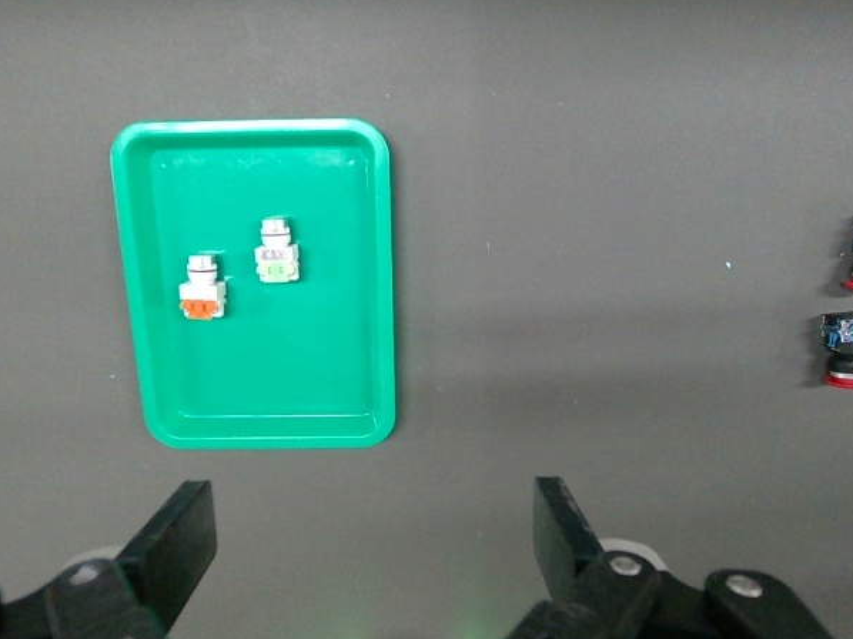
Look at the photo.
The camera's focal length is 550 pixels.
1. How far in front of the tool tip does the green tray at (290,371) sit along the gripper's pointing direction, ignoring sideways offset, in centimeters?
42.8 centimeters
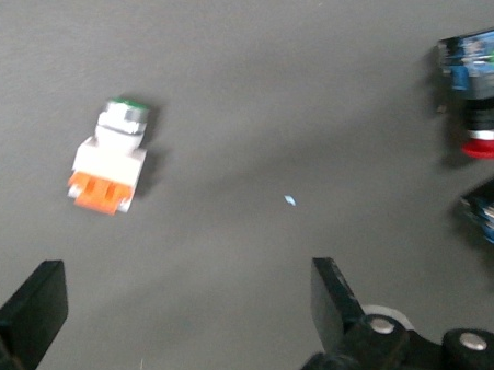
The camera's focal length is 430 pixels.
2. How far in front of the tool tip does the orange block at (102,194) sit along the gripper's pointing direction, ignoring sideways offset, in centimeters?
8.5 centimeters
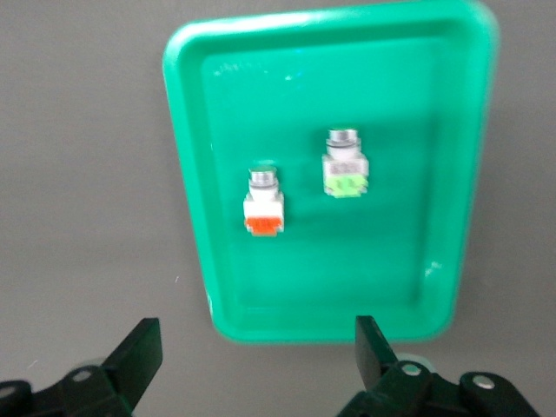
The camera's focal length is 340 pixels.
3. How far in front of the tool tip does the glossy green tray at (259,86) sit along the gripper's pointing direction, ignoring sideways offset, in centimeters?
15.4 centimeters
